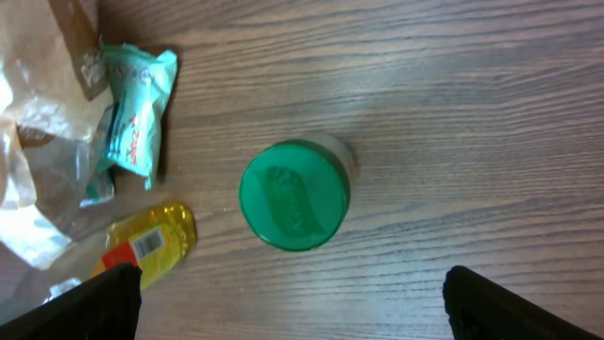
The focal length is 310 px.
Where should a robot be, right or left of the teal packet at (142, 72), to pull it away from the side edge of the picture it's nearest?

right

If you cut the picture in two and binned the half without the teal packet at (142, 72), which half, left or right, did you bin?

right

